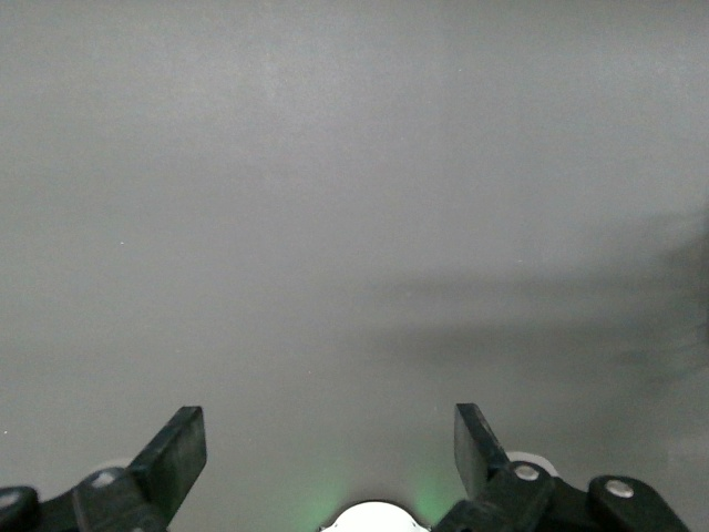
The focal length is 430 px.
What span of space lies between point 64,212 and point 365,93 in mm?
436

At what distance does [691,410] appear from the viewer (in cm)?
63.1

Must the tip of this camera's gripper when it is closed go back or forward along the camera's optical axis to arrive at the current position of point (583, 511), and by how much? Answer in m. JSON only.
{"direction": "back", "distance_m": 0.066}

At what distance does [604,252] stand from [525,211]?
4.89 inches

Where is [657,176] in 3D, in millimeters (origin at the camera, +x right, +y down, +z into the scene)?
(388, -122, 551)

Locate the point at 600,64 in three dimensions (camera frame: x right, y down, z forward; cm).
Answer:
(29.7, -25.2, 52.0)

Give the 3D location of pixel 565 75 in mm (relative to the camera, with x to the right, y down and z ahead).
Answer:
(256, -240, 524)

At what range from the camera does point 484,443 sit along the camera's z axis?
0.391 ft

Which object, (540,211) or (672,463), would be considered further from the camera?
(672,463)

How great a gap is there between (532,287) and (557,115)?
8.87 inches

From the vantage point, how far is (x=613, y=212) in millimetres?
564

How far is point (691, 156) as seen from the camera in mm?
544

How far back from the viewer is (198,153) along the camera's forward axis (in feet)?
1.831

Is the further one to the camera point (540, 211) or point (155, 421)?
point (155, 421)

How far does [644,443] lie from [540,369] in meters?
0.210

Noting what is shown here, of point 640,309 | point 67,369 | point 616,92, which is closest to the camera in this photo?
point 616,92

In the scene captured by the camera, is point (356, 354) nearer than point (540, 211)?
No

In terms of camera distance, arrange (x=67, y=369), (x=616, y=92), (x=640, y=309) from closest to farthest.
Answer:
(x=616, y=92), (x=640, y=309), (x=67, y=369)

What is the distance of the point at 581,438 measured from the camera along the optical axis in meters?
0.647

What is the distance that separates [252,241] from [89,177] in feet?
0.760

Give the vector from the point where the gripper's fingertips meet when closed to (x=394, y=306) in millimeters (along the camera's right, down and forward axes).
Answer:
(62, -12, 439)

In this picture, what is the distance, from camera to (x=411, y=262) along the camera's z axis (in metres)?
0.587

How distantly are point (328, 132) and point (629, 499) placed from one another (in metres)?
0.518

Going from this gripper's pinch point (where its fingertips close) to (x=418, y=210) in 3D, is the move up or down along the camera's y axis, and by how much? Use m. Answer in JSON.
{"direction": "up", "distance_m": 0.143}

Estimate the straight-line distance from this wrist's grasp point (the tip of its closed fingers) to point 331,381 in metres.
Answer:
0.482

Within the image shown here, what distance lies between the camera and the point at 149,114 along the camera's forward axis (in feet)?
1.796

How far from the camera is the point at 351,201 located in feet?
1.866
